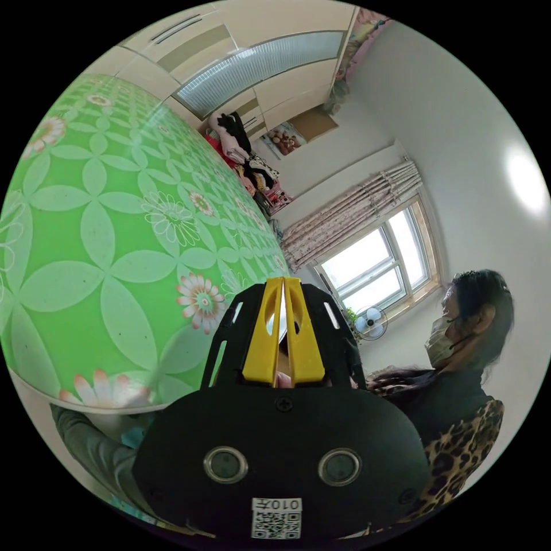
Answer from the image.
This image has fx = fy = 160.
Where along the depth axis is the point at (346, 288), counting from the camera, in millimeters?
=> 2641 mm
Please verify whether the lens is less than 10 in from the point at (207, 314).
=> Yes
